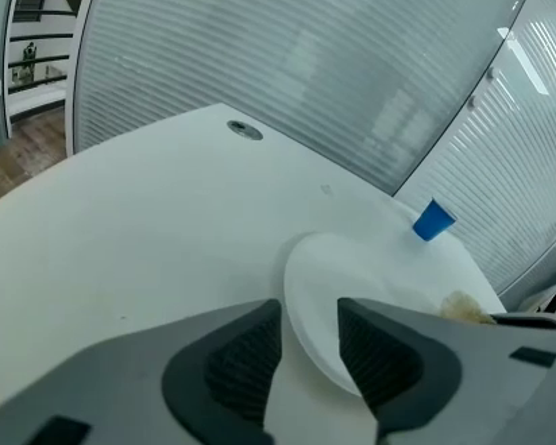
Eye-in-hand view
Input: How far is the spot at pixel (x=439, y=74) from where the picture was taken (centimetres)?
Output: 30.4 cm
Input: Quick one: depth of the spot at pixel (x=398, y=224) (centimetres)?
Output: 34.8 cm
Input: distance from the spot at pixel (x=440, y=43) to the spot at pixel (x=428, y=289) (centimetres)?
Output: 51.6 cm
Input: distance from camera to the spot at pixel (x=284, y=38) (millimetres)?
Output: 332 mm
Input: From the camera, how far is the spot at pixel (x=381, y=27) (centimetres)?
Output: 27.8 cm
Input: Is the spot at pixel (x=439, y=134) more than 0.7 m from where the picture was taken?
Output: nope
